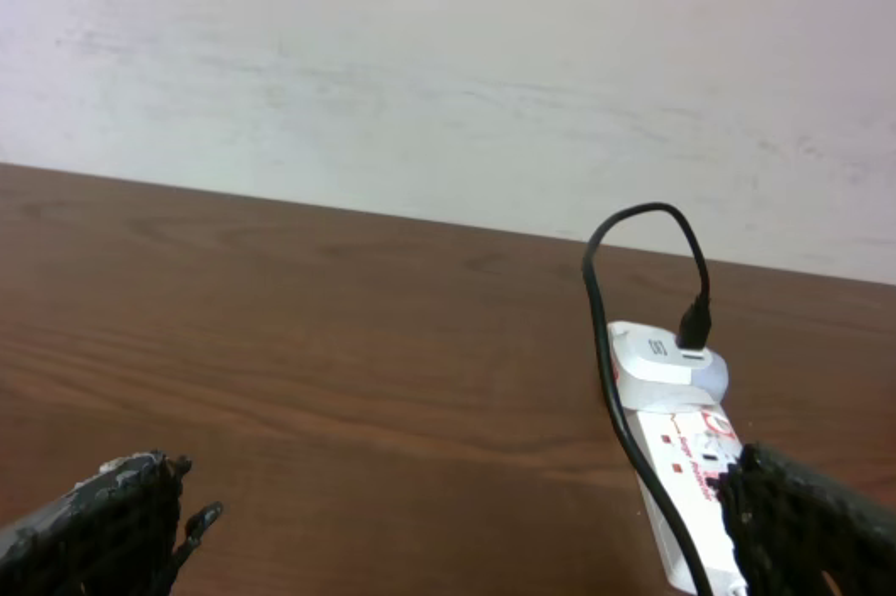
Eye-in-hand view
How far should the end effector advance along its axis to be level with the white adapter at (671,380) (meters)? Still 0.212 meters.
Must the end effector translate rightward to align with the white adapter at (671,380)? Yes
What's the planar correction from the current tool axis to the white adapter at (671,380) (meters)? It's 0.138 meters right and 0.110 meters down.
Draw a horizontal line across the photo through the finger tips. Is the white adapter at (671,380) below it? No.
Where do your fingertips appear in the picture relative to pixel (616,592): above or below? The fingertips appear above pixel (616,592) in the picture.
